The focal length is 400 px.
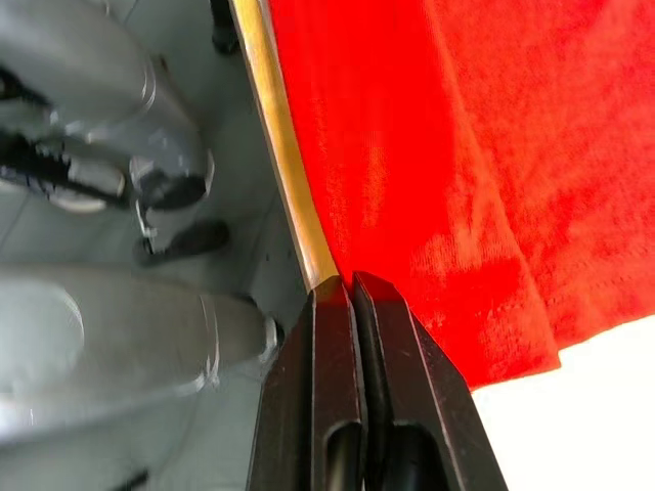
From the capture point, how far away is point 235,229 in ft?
2.827

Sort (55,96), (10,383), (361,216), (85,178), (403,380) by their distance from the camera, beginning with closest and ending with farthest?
(403,380) → (361,216) → (10,383) → (55,96) → (85,178)

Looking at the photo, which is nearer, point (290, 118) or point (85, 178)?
point (290, 118)

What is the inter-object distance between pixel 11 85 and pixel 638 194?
0.375 m

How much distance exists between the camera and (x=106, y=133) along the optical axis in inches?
14.69

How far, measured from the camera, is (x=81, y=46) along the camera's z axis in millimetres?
290

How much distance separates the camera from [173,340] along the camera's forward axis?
262mm

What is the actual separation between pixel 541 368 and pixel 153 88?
375 millimetres

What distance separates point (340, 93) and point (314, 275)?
0.056 metres

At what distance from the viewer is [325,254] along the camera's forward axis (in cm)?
10.2

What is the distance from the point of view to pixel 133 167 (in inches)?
19.98

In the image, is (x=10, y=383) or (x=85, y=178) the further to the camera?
(x=85, y=178)

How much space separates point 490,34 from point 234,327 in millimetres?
292

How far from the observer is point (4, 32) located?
246 millimetres

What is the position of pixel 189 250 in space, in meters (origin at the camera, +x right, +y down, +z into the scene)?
(-0.274, 0.010, 0.795)

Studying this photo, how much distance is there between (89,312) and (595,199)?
0.756 ft

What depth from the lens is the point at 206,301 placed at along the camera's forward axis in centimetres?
31.4

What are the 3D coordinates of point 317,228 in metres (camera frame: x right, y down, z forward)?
(-0.003, -0.004, 0.104)

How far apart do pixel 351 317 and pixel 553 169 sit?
0.085 meters

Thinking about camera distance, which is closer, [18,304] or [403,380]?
[403,380]

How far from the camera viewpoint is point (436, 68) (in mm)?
123

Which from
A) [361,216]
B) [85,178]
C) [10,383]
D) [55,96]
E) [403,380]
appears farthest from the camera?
[85,178]

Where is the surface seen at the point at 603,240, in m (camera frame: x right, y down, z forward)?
(0.080, -0.001, 0.114)
